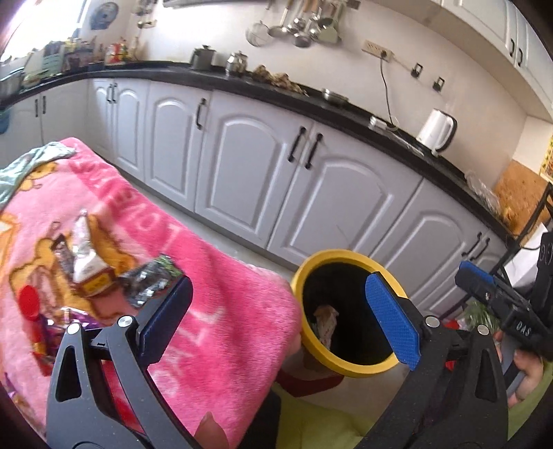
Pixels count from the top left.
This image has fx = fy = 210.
(1) the crinkled silver wrapper at column 148, row 279 vs the white kettle at column 436, row 129, which is further away
Solution: white kettle
(2) Any idea how far the pink blanket at column 214, row 297 is from the crinkled silver wrapper at column 148, row 279 (inches)? Leave out the unit.
Solution: 3.2
(3) What's the camera depth reading for the pink blanket at column 214, row 297 (inches)? Leave out the unit.
Solution: 8.8
(4) Where along the depth axis is the spot at pixel column 233, row 70, counting from the camera (inches)? Leave out the unit.
Solution: 34.2
(5) What's the distance between the white kettle at column 436, row 129 and the spot at pixel column 256, row 379 (inches)? Leave out the unit.
Solution: 44.1
(6) What's the distance to the spot at pixel column 256, row 379 from the camera position (inches)? Leave out the unit.
Solution: 6.7
